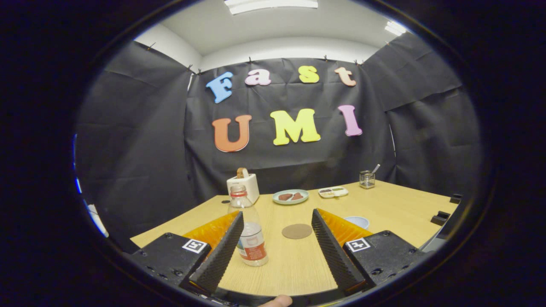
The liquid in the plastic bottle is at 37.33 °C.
So is the round coaster at (297,231) further from the camera than 20 cm, would you say? (yes/no) yes
The spot at (358,221) is how far from the plate at (290,196) in centimeters? A rough figure will do. Digits only. 48
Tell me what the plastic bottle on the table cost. Can't tell from the photo
Where along the depth axis is the plate at (290,196), counting from the camera in centimeters? A rough figure will do. Digits only. 72
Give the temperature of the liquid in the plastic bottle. The liquid in the plastic bottle is at 37.33 °C.
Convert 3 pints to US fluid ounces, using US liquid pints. 48 US fluid ounces
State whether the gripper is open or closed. Open
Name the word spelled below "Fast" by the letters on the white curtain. The curtain is black, not white, and the word below "Fast" is "UMI".
